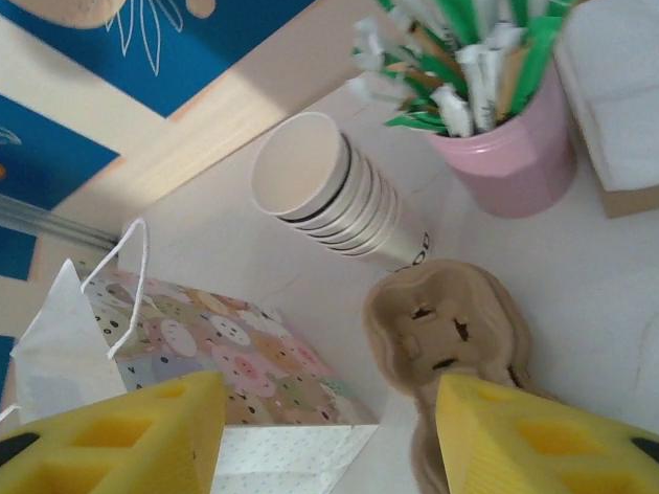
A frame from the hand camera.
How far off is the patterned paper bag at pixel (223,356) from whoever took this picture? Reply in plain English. 33.8cm.
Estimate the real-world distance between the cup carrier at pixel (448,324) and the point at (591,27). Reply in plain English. My estimate is 30.2cm.
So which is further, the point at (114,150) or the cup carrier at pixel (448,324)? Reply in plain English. Looks like the point at (114,150).
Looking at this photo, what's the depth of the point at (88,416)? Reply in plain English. Depth: 7.0cm.
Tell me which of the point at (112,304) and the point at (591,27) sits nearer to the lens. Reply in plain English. The point at (112,304) is in front.
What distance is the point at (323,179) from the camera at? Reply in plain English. 31.1cm, roughly.
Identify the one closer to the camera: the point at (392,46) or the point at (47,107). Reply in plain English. The point at (392,46).
